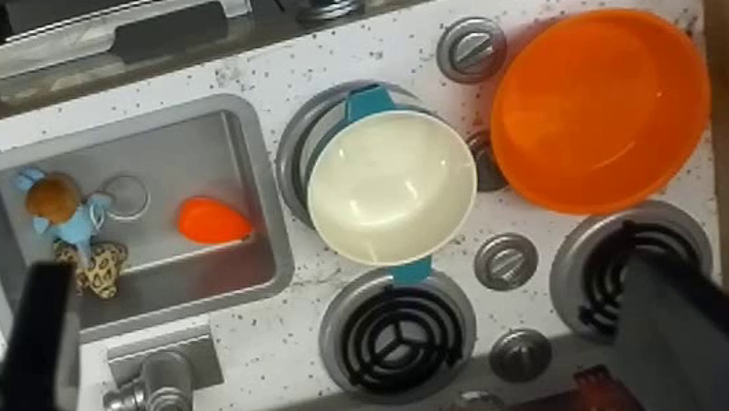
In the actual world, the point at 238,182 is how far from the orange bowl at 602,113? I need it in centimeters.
A straight line from the point at 238,182 to the orange bowl at 602,113 would be 29.8cm long.

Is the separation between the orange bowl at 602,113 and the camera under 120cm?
Yes

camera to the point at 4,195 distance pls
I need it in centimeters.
The z-distance from the camera to the point at 4,195 is 82.0cm.

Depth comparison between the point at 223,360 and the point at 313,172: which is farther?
From the camera's viewpoint, the farther of the point at 223,360 and the point at 313,172 is the point at 223,360.

